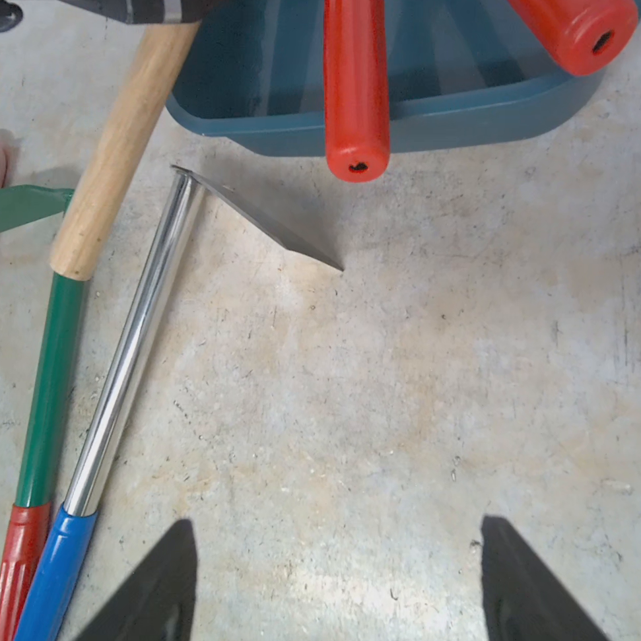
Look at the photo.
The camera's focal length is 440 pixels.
Compared with the jaws, the blue grip is off to the left.
To bring the jaws onto the blue grip vertically in the wrist view, the gripper should travel 0.216 meters down.
Depth-wise, along the approach, the blue grip lies in front of the fingers by 0.129 meters.
